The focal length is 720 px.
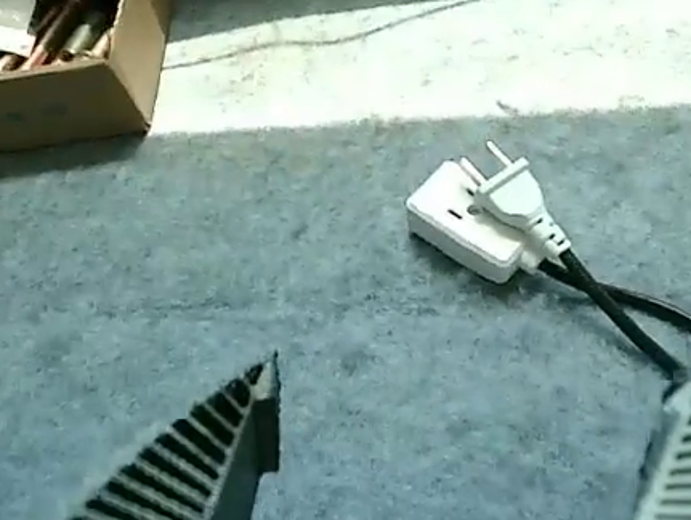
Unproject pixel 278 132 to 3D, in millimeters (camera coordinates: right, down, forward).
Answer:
(-34, -64, 360)

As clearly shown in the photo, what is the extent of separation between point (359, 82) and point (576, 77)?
0.334 ft

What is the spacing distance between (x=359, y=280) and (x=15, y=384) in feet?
0.534

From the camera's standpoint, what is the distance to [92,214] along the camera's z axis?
0.363 m

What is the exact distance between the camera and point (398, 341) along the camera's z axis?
0.936 feet

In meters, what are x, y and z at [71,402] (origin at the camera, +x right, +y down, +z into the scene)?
(-0.118, 0.061, 0.308)

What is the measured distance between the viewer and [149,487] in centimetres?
9.4

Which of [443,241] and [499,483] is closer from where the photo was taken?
[499,483]

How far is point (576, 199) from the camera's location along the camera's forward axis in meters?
0.297

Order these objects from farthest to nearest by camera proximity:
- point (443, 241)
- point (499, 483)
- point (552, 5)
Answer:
point (552, 5) > point (443, 241) > point (499, 483)

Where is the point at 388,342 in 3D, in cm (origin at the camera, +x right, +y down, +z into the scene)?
(1.7, 3.3, 28.6)

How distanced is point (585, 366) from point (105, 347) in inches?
7.91

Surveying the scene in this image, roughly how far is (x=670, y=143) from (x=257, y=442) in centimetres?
24.4

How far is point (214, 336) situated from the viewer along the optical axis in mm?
308

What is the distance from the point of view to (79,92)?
36.2 centimetres

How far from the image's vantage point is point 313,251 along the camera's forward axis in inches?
12.51

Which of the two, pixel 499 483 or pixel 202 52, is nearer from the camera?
pixel 499 483

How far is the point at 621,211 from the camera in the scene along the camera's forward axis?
28.9 centimetres

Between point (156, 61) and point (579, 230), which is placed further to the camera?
point (156, 61)

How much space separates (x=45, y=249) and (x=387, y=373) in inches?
7.52

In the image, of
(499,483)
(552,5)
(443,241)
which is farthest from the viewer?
(552,5)

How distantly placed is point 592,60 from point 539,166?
6.2 cm

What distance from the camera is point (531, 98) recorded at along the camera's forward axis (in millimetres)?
330
